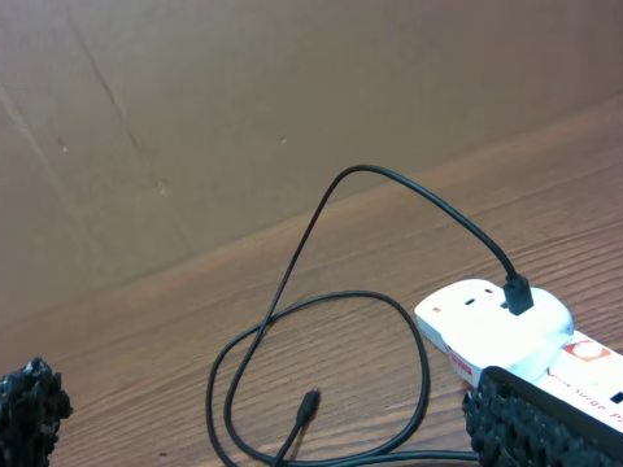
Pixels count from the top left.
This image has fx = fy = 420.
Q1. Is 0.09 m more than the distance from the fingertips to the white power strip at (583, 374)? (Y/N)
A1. N.

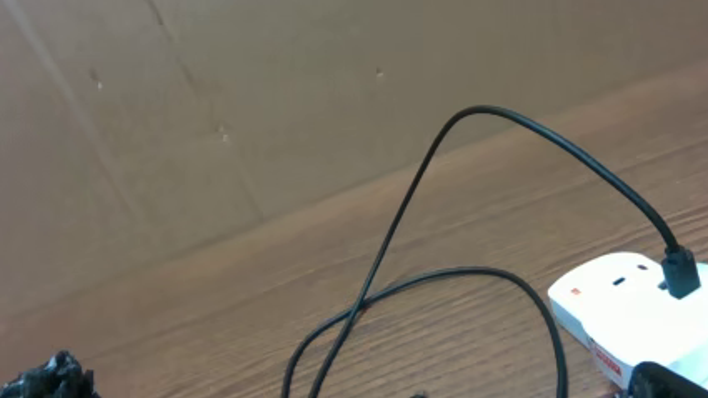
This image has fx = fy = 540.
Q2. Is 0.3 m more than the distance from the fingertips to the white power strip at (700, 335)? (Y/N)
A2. Y.

